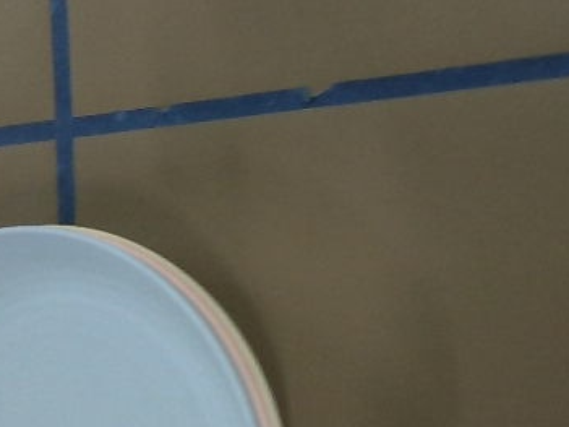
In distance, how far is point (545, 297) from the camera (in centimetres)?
29.3

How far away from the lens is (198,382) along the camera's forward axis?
1.087 feet

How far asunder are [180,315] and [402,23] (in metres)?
0.155

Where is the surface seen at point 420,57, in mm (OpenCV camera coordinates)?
(57, -66, 310)

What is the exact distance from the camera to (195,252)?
0.347 meters

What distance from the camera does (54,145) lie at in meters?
0.376

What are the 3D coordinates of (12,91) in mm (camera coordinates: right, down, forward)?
(-136, -61, 386)

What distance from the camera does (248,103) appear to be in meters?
0.339

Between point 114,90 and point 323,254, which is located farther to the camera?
point 114,90

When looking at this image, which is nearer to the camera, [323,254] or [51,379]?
[323,254]

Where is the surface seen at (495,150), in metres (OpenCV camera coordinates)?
(0.086, -0.026, 0.299)

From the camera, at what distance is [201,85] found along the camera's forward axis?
1.139 feet

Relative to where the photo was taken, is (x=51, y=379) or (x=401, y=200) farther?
(x=51, y=379)

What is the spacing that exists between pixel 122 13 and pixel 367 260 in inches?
6.61

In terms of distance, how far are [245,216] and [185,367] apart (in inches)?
2.75

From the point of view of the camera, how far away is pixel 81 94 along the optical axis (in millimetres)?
371

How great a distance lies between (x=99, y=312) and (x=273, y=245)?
3.33 inches

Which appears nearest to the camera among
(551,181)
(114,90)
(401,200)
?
(551,181)

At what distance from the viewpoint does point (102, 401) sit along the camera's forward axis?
1.148 feet

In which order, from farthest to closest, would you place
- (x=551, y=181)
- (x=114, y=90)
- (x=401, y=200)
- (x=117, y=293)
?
(x=114, y=90)
(x=117, y=293)
(x=401, y=200)
(x=551, y=181)

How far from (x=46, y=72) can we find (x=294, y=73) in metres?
0.131

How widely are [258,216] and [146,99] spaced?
0.080 m

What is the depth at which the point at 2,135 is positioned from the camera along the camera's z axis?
38.7cm
